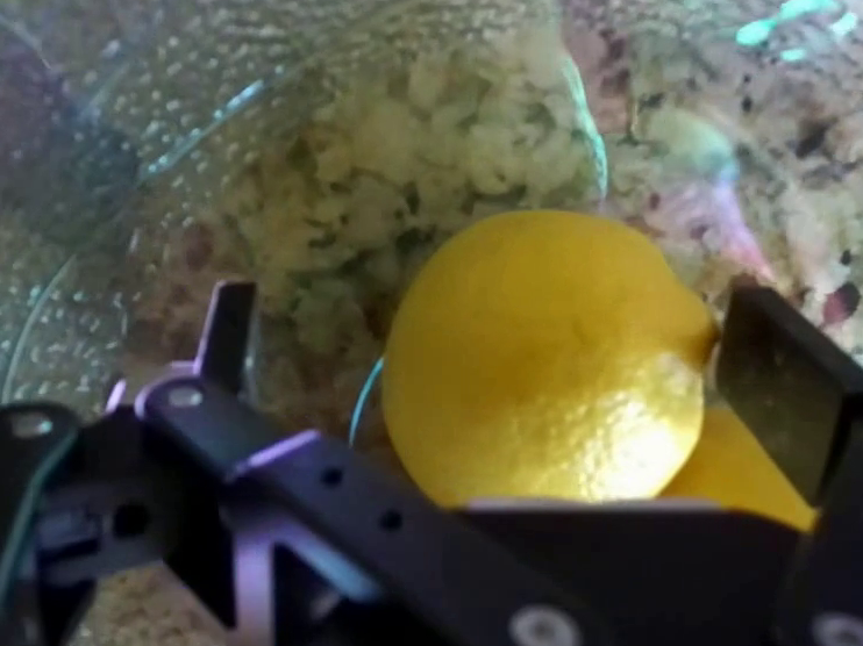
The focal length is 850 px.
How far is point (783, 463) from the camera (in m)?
0.138
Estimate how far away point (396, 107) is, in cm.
19.7
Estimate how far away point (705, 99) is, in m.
0.202
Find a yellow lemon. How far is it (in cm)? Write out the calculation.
Position in the image: (555, 334)
Edges: (384, 360), (710, 352)
Apparent size = sqrt((710 - 384)^2 + (360 - 352)^2) = 326 px
True size: about 5.9 cm
Distance = focal length * true size / apparent size = 850 * 5.9 / 326 = 15.4 cm
